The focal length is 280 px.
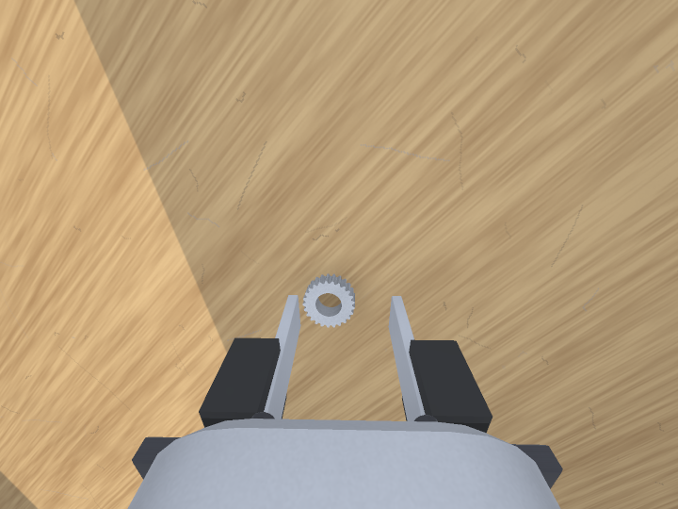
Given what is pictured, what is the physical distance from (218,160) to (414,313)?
0.123 m

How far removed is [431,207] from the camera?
0.128 m

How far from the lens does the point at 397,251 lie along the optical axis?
0.136 m

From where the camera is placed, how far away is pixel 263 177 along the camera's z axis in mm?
129

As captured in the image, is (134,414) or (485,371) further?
(134,414)

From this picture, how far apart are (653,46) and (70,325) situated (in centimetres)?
30.9

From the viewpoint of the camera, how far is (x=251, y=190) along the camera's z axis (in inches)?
5.18

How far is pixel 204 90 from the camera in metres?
0.119

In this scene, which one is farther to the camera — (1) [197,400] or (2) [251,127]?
(1) [197,400]

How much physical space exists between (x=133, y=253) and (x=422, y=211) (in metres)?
0.150

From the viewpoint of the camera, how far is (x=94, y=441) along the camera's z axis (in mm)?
198

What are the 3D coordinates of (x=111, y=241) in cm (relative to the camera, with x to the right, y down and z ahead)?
(-12.0, -0.7, 14.6)

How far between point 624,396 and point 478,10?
20.7 cm

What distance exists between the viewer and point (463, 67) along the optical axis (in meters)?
0.110

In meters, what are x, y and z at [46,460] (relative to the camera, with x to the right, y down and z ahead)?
(-0.220, 0.155, 0.209)

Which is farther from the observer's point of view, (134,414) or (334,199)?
(134,414)

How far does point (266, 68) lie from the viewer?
0.115m
